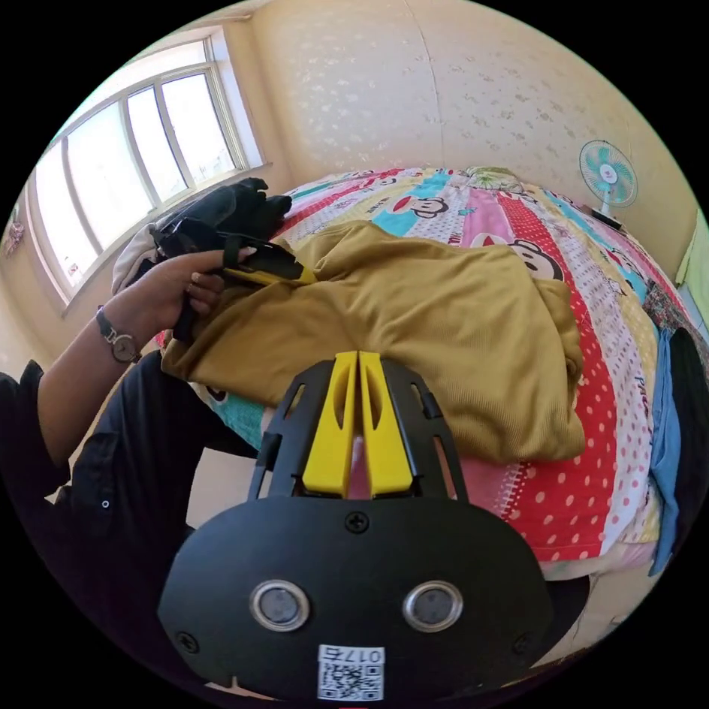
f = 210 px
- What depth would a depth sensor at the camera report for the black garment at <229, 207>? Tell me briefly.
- About 0.379 m.
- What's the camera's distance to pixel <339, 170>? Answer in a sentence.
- I'd estimate 1.252 m.
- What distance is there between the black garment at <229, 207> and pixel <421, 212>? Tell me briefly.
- Roughly 0.473 m.
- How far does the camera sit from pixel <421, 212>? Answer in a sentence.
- Pixel <421, 212> sits about 0.457 m away.
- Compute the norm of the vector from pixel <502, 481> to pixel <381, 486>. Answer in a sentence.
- They're about 0.107 m apart.
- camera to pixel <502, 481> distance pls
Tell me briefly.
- Estimated at 0.103 m.
